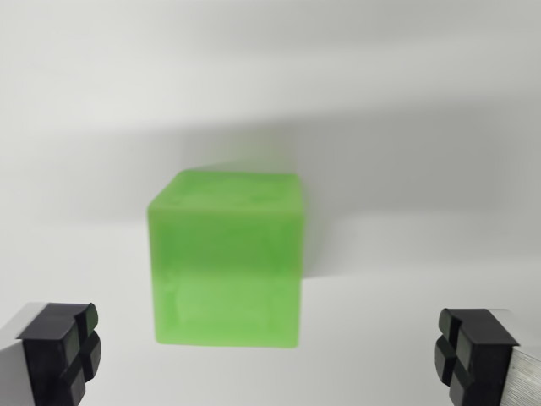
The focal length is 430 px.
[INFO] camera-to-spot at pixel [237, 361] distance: 22.1 cm
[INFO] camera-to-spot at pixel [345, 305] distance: 21.1 cm
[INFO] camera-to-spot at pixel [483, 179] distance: 19.2 cm
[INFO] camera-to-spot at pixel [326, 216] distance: 19.8 cm
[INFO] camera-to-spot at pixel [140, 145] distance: 18.9 cm
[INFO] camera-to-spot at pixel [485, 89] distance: 18.1 cm
